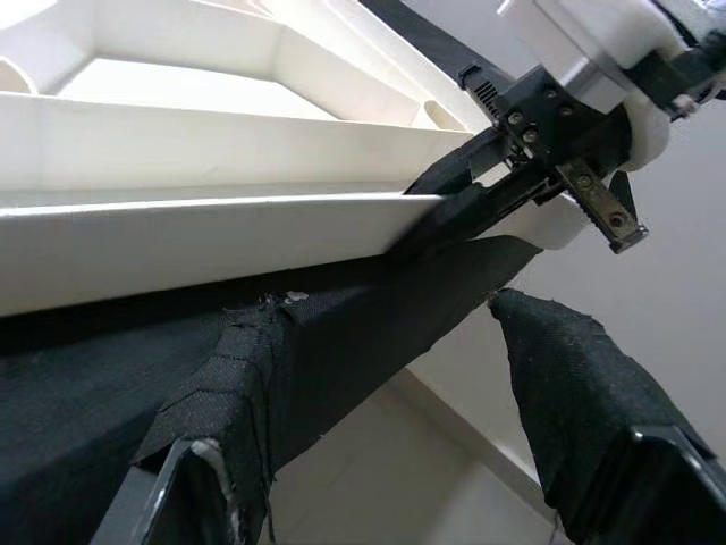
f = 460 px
The picture puts the spot at pixel 419,256 at a depth of 0.20 meters.
Between the spot at pixel 525,397 and the spot at pixel 448,219, the nearer to the camera turns out to be the spot at pixel 525,397.
The spot at pixel 640,16 lies at roughly 0.12 meters from the camera.
The z-distance from the camera to the spot at pixel 559,168 is 0.18 meters.
The camera sees the spot at pixel 155,422 at a depth of 0.06 meters.
Relative to the camera, the spot at pixel 24,449 sits at a depth of 0.11 meters.
